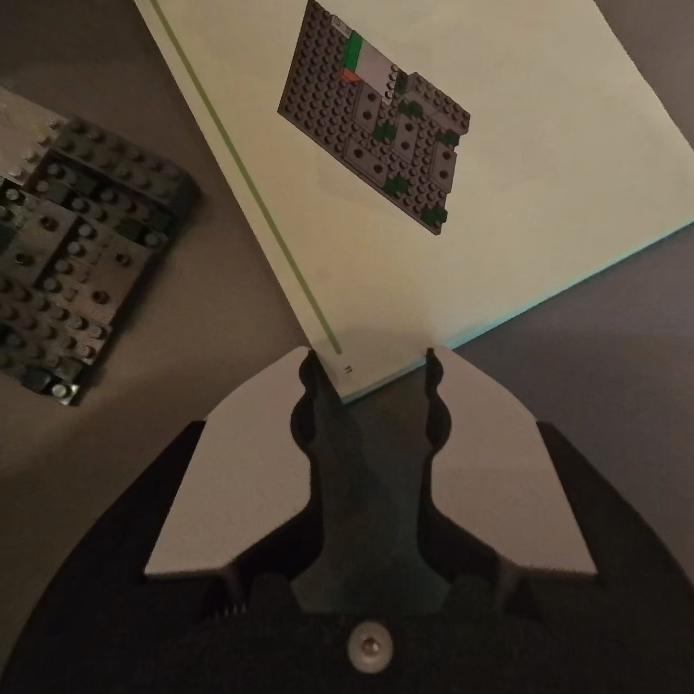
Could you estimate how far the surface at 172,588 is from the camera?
2.3in

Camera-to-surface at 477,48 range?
6.8in

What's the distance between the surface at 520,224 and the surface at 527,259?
0.6in

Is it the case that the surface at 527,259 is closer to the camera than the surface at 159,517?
no

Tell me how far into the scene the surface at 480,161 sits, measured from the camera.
6.3in

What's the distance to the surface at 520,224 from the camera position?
6.1in

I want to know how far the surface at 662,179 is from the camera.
6.2in

